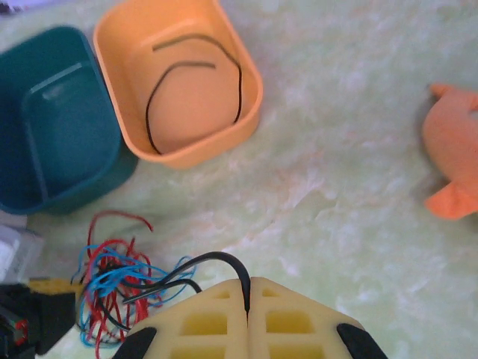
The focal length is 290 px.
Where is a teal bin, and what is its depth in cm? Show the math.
Pixel: (65, 156)
Opposite edges: (68, 27), (68, 212)
Size in the image = 212 − 27 = 185 px
Real size ≈ 24.7 cm
Distance from the camera = focal length × real size / size in the image = 290 × 24.7 / 185 = 38.7 cm
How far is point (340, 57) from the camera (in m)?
0.38
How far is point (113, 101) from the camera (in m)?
0.33
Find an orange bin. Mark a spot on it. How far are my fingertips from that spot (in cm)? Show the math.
Where the fingertips would meet: pixel (246, 294), depth ≈ 9.3 cm
Orange bin: pixel (183, 78), depth ≈ 40.5 cm
Forward = object depth − fingertip depth = 40.5 − 9.3 = 31.2 cm
Right of the fingertips ≈ -8.2 cm
Down from the fingertips ≈ -17.7 cm
Total distance = √(forward² + right² + down²) = √(31.2² + (-8.2)² + (-17.7)²) = 36.8 cm
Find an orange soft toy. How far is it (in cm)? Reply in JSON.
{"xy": [450, 129], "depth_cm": 28.4}
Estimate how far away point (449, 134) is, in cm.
28.3
